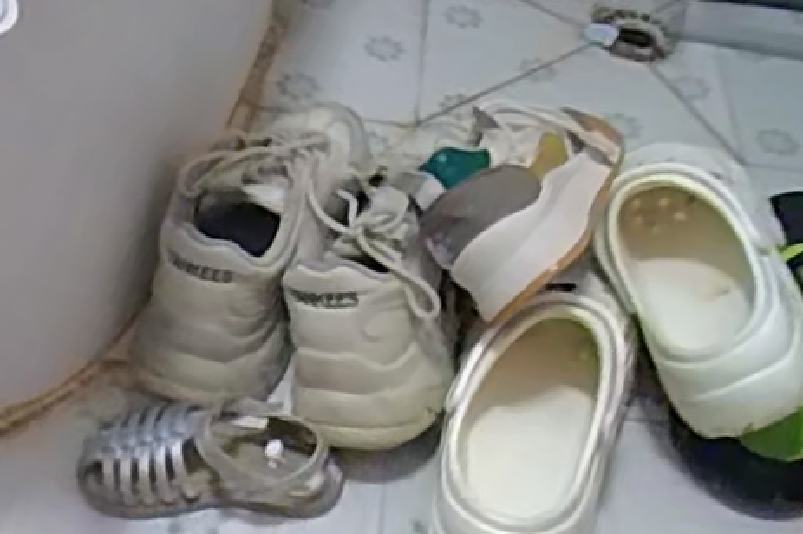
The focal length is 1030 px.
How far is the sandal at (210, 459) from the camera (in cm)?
63.7
